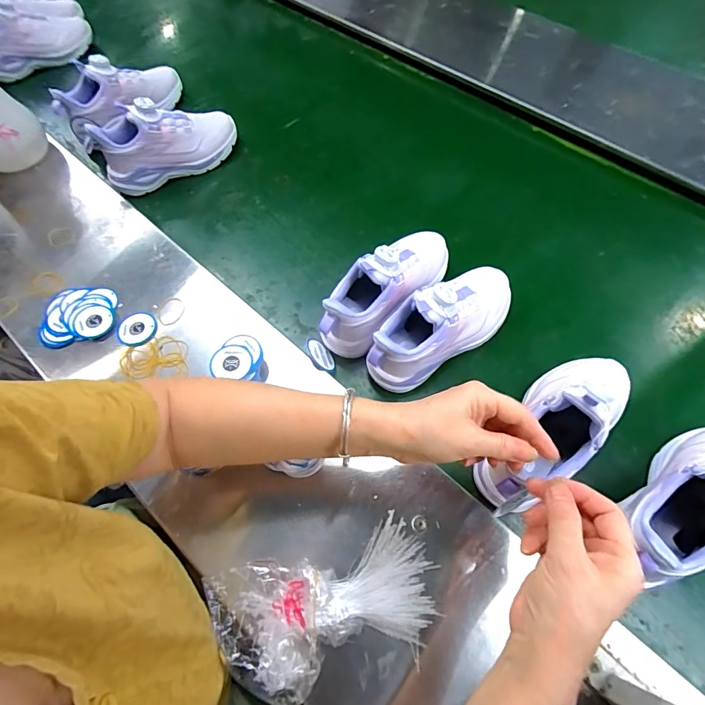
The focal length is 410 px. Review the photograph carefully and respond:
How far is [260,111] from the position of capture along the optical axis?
77.7cm

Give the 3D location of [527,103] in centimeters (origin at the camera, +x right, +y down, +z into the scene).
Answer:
(30.2, -42.9, 71.4)

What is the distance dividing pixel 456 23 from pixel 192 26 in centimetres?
53.3

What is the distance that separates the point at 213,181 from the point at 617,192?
64.8cm

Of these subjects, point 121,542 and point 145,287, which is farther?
point 145,287

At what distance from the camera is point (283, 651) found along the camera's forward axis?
360mm

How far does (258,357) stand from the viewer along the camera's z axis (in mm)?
488

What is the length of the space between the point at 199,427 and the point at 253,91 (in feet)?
2.42

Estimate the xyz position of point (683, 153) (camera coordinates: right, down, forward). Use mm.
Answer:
(513, -308, 643)

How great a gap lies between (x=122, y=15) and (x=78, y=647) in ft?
3.88

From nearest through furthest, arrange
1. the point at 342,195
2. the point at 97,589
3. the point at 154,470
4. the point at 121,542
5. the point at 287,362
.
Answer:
1. the point at 97,589
2. the point at 121,542
3. the point at 154,470
4. the point at 287,362
5. the point at 342,195

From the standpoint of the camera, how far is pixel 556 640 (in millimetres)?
255

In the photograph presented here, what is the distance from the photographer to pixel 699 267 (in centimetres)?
58.0

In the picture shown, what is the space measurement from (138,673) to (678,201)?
86.3 cm

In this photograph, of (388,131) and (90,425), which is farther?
(388,131)

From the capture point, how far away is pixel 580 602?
0.847 feet

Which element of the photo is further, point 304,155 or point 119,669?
point 304,155

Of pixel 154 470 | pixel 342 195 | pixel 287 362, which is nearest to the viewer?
pixel 154 470

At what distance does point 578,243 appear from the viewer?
0.60 m

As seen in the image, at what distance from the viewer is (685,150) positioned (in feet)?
2.11

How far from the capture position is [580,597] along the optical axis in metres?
0.26

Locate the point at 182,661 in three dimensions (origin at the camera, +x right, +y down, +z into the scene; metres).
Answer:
(-0.128, 0.232, 0.312)

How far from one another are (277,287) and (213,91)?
0.47 m
